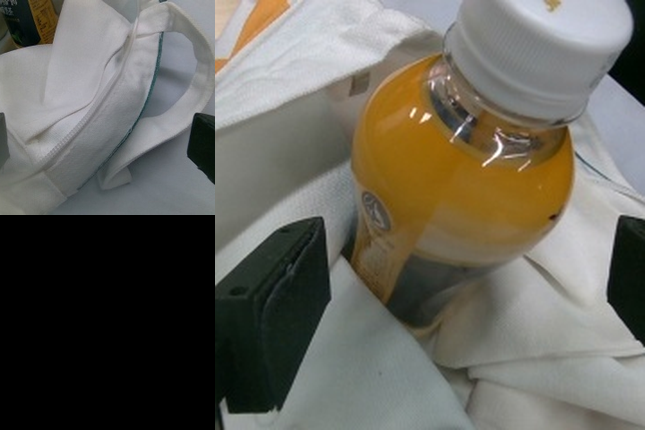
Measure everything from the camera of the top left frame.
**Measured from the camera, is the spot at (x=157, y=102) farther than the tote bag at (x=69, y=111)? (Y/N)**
Y

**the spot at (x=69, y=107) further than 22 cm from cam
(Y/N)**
N

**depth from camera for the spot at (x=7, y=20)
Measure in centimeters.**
17.3 cm

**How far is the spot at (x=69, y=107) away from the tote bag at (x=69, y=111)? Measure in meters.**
0.007 m

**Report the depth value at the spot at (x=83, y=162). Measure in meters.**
0.111 m

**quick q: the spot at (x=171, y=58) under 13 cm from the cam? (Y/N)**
N

